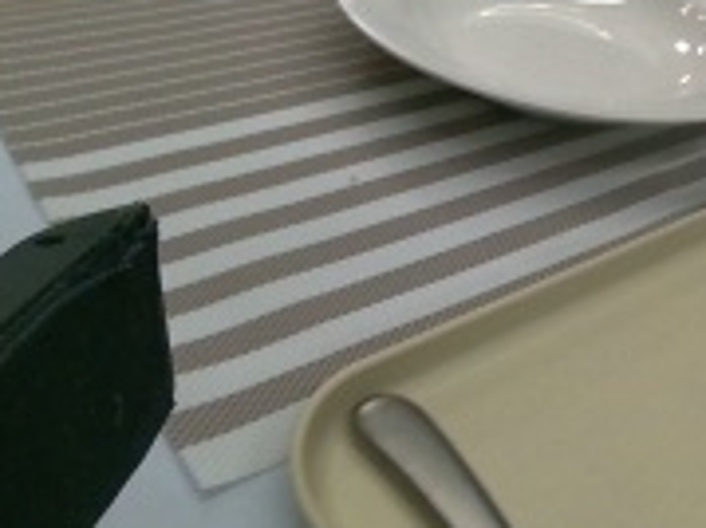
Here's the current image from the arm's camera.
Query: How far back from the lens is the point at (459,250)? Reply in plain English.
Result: 281 mm.
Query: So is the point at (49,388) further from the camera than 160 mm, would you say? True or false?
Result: false
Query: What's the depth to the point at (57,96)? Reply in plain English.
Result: 342 mm from the camera.
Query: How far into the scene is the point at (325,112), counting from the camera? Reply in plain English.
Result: I'd estimate 344 mm.
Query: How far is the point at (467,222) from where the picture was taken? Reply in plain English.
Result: It's roughly 293 mm from the lens.
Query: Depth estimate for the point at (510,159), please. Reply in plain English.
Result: It's about 325 mm away.
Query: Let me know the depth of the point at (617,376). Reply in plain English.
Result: Depth: 237 mm.
